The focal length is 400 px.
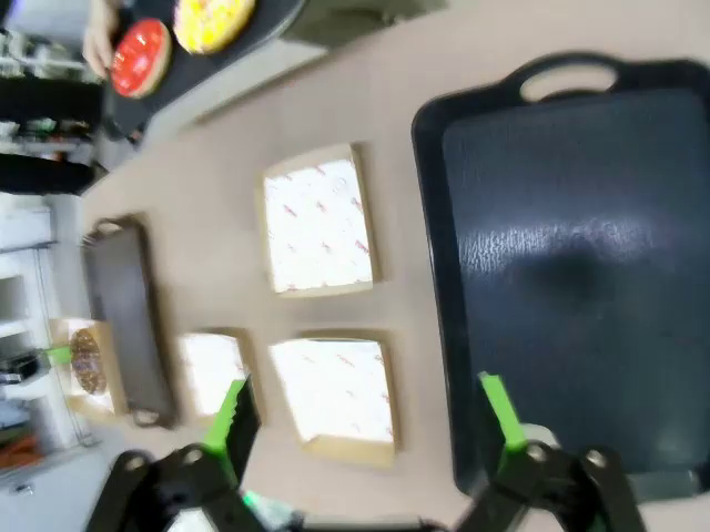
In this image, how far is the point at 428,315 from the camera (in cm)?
38.1

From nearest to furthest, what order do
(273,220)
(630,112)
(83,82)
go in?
(630,112) → (273,220) → (83,82)

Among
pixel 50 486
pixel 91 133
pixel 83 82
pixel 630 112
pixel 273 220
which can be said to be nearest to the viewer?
pixel 630 112

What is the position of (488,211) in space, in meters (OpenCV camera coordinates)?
(0.111, -0.055, 0.334)

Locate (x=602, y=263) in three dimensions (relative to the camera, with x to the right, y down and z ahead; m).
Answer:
(0.200, -0.010, 0.290)

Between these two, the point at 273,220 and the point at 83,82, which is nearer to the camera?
the point at 273,220

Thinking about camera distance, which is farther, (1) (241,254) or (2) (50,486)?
(2) (50,486)

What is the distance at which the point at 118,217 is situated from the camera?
0.640m

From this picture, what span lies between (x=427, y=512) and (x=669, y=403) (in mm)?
292

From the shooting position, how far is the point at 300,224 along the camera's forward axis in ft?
1.434

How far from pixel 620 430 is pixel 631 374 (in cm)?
5.7

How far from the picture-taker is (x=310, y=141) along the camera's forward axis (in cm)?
41.7

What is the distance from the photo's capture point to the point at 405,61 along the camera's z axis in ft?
1.157

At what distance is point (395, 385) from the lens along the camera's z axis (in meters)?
0.410

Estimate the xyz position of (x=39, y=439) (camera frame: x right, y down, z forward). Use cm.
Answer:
(-284.5, 145.9, 253.6)

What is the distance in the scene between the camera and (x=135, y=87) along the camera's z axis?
368mm

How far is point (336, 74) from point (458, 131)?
150 millimetres

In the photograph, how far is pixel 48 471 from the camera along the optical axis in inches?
96.36

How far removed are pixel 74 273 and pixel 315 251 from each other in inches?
118.82

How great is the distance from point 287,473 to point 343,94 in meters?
0.492

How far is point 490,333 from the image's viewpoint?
1.138 feet

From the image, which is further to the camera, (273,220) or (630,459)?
(273,220)

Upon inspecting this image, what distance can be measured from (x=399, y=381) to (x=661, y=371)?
0.259 meters
